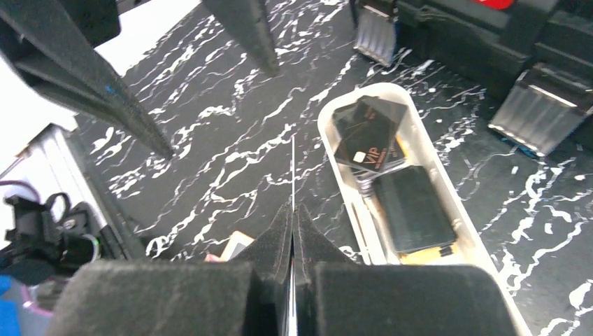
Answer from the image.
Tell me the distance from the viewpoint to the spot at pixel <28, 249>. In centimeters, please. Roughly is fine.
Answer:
34 cm
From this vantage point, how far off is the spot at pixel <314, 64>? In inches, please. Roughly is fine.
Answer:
19 in
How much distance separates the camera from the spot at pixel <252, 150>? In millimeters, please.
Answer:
454 mm
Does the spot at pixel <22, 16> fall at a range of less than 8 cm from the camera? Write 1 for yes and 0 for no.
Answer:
0
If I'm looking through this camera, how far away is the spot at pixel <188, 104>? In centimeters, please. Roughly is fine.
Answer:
53 cm
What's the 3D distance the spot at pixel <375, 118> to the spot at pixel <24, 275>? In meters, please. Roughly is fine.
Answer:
0.46 m
